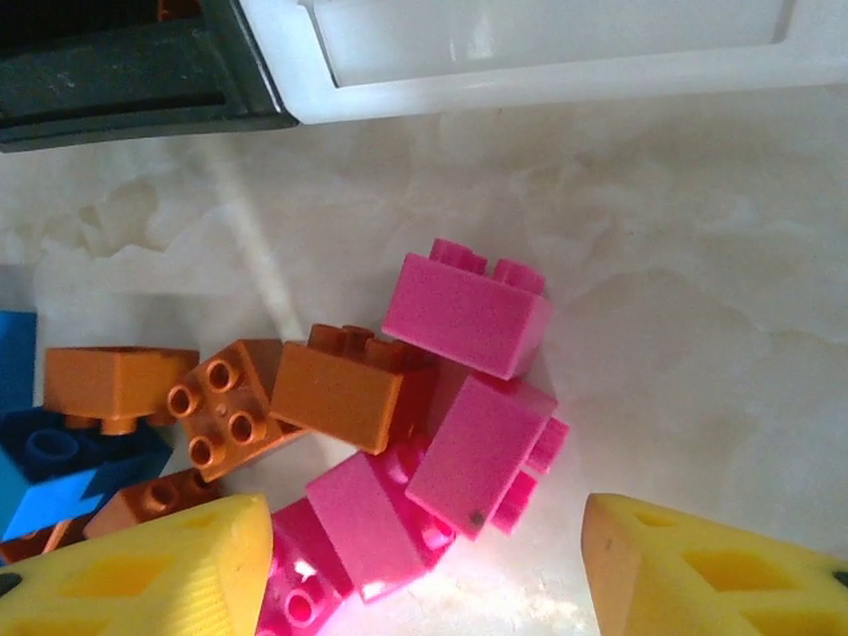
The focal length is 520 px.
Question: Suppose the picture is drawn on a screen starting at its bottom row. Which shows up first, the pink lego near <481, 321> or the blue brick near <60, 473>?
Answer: The blue brick

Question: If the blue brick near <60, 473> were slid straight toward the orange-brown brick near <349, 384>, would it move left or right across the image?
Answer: Right

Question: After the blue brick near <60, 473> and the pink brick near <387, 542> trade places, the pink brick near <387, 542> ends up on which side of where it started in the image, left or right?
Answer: Left

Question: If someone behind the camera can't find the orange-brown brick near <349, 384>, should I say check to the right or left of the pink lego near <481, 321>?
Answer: Left

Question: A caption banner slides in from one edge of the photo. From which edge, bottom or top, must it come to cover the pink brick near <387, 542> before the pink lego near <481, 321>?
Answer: Bottom

